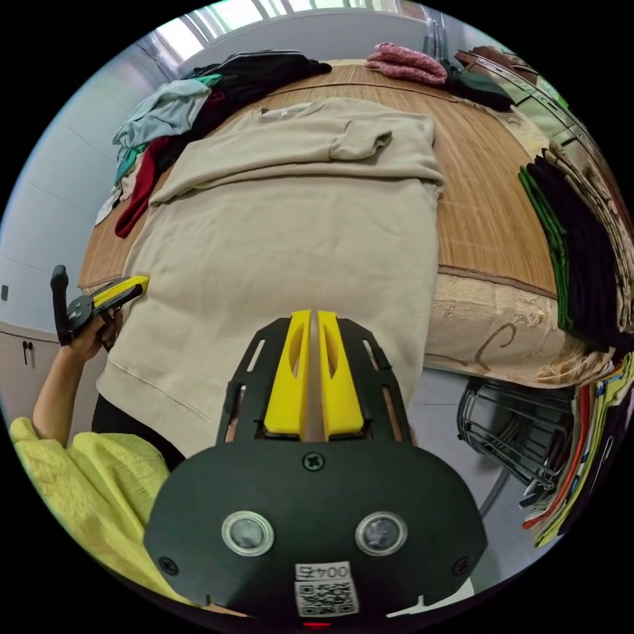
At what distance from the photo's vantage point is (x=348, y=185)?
21.9 cm

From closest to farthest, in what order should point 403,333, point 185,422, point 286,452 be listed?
point 286,452
point 403,333
point 185,422

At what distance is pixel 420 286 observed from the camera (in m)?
0.161

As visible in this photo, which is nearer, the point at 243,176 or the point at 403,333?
the point at 403,333

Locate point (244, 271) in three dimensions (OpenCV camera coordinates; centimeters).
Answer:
(-9.4, -6.6, 23.0)

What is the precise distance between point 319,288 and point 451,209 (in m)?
0.226

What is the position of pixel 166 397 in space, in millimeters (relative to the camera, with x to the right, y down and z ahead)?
(-243, 126, 226)

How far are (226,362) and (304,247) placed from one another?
0.183m

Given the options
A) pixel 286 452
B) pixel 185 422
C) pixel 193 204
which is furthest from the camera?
pixel 193 204

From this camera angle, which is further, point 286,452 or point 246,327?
point 246,327

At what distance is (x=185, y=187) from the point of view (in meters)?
0.274

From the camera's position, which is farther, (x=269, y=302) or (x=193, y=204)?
(x=193, y=204)

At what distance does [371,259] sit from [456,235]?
5.18 inches

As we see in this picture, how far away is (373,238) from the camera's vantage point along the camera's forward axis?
0.197 m

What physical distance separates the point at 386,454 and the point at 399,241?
0.661 ft

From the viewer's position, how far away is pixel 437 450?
0.609m

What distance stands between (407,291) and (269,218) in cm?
20.4

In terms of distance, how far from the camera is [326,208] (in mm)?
219

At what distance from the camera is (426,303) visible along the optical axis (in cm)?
15.8

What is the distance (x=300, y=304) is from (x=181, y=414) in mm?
246

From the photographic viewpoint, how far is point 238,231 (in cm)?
24.1

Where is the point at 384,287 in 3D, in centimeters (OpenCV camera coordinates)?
(7.2, -3.4, 18.1)

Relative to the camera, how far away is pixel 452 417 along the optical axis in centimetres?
62.9
